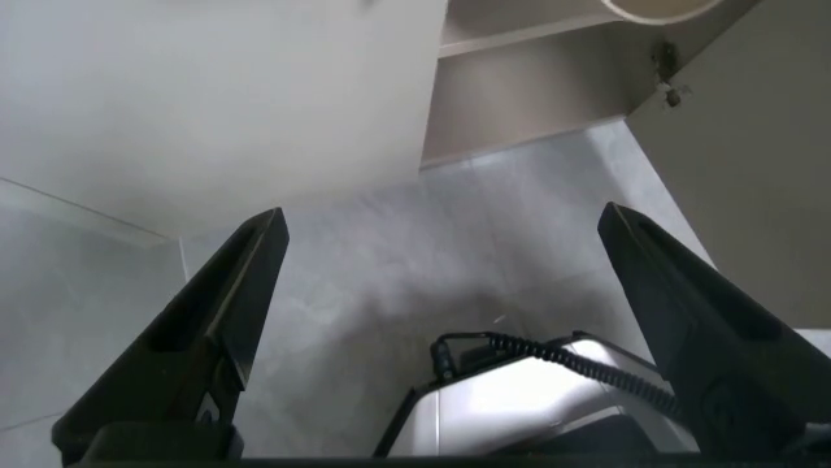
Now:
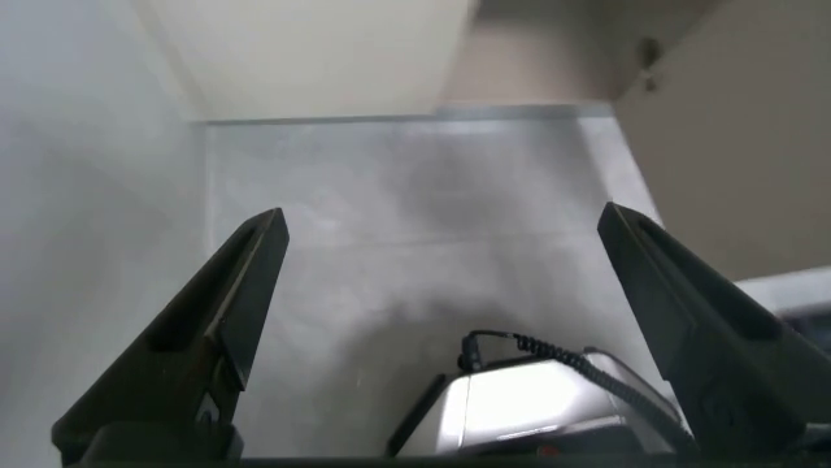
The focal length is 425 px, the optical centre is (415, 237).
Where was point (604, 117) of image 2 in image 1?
[617, 123]
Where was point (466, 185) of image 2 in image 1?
[470, 238]
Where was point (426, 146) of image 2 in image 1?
[417, 201]
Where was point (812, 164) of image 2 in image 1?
out of view
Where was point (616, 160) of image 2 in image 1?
[639, 172]
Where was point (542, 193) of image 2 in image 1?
[558, 230]
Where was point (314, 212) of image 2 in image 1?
[306, 304]
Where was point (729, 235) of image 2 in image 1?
[797, 279]
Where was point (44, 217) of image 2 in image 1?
out of view
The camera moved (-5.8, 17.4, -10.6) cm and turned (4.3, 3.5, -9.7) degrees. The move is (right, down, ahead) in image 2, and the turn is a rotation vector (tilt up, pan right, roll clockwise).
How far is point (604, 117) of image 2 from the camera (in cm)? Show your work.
Same point in image 1: (617, 123)
Lens distortion: small
Corrected for the turn = (617, 123) rotated by (-4.3, -3.5, 9.7) degrees = (596, 191)
Parallax in y = 191 - 117 = 74 px
Pixels from centre = 191 - 237 = -46 px
Depth = (focal length * move down - pixels from centre * move ahead) / parallax = (425 * 17.4 - (-46) * (-10.6)) / 74 = (7395 - 487.6) / 74 = 6907.4 / 74 = 93.3 cm
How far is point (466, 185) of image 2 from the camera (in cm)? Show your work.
Same point in image 1: (470, 238)
Lens distortion: small
Corrected for the turn = (470, 238) rotated by (-4.3, -3.5, 9.7) degrees = (440, 277)
Parallax in y = 277 - 185 = 92 px
Pixels from centre = 277 - 237 = 40 px
Depth = (focal length * move down - pixels from centre * move ahead) / parallax = (425 * 17.4 - 40 * (-10.6)) / 92 = (7395 - (-424)) / 92 = 7819 / 92 = 85.0 cm
